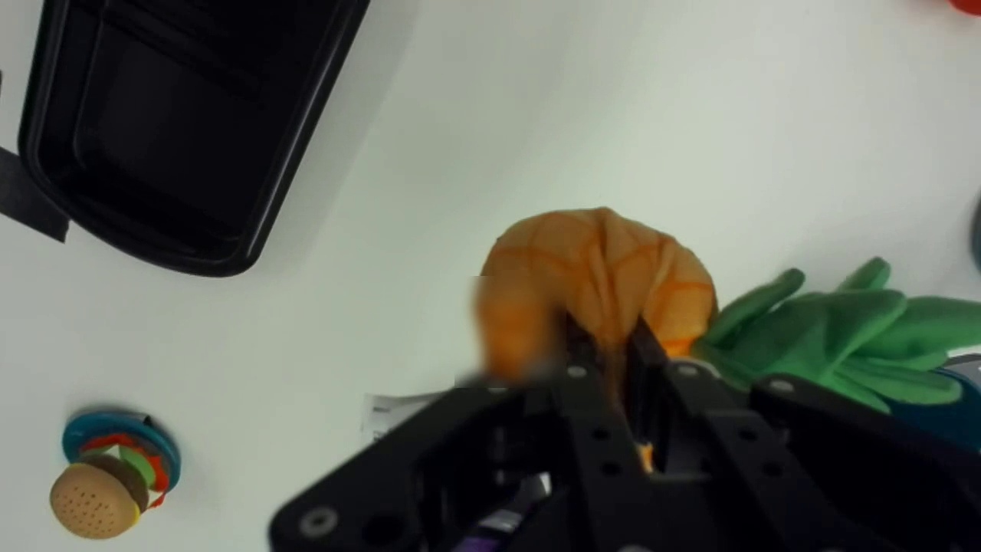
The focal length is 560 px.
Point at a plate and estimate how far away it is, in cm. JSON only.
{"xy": [175, 146], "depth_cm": 36.4}
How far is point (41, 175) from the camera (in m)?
0.350
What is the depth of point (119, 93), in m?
0.349
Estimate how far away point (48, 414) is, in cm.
47.5
